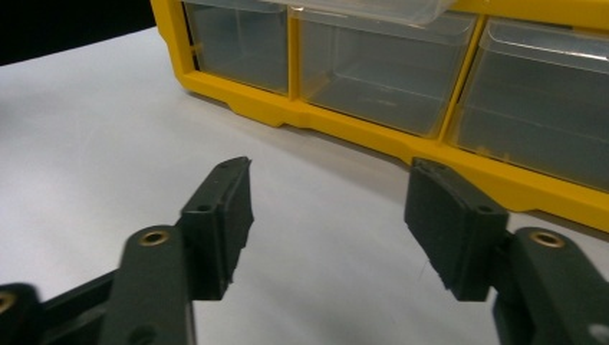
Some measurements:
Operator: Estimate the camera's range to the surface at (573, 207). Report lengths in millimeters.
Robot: About 179 mm
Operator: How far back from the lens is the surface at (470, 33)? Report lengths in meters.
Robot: About 0.166 m
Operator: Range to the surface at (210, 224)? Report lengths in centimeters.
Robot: About 7.2 cm
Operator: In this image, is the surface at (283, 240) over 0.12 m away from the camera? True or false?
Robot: True
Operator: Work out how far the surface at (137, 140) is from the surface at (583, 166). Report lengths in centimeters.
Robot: About 31.3 cm
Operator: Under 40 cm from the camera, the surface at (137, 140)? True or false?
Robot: True
